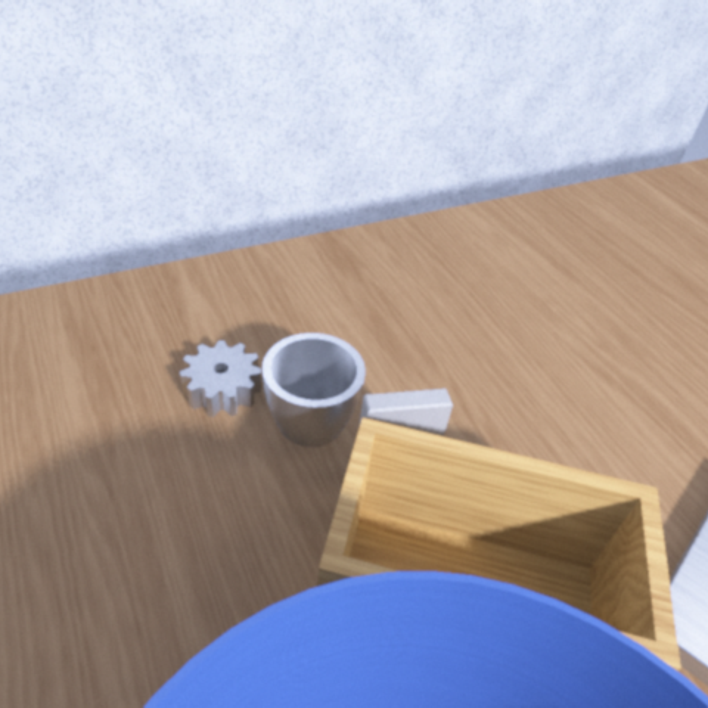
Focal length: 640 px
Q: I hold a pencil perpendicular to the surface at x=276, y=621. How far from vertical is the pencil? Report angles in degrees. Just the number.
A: 88
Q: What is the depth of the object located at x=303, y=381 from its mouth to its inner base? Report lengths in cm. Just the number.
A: 3.5
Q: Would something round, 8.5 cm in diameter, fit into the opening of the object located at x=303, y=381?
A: No
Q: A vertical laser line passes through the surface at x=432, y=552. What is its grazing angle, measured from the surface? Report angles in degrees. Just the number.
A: 90
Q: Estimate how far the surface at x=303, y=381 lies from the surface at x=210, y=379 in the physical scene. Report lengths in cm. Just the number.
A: 4.7
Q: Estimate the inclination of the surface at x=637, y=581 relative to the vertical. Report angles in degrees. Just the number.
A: 0
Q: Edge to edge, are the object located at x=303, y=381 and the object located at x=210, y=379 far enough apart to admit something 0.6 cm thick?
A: Yes
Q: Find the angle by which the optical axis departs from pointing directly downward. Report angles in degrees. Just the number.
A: 46
